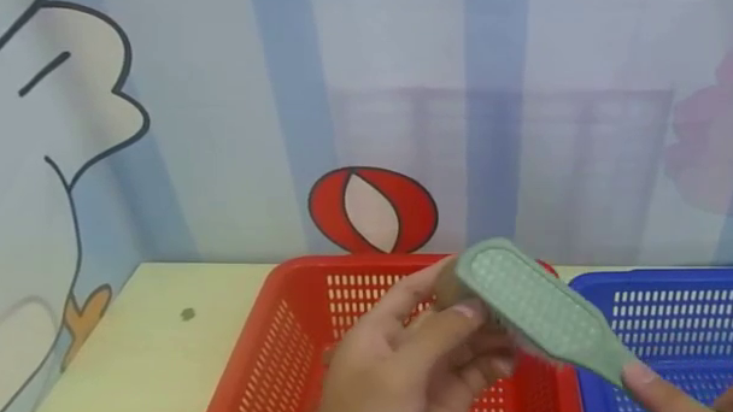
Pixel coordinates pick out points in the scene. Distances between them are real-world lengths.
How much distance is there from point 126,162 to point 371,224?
25.9 cm

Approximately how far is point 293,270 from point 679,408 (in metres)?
0.408

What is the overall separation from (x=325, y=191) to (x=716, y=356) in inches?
17.01

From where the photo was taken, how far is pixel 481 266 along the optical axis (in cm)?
30.5

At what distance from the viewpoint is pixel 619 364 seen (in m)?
0.257

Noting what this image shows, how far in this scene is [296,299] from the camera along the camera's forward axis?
594 mm

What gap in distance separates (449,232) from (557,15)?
290mm

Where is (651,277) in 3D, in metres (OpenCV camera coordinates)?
(0.254, 0.072, 0.526)

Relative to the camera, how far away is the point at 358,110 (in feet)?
2.007

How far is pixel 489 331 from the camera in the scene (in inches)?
12.85

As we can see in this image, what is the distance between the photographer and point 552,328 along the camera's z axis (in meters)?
0.278

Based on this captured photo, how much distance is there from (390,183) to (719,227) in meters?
0.373

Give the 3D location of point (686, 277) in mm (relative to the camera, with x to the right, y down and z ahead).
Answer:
(286, 72, 522)

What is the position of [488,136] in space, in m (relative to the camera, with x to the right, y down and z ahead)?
(0.121, -0.076, 0.603)

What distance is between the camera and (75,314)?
0.671 metres

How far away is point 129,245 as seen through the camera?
2.439 feet

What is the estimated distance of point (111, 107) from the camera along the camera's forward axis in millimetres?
651
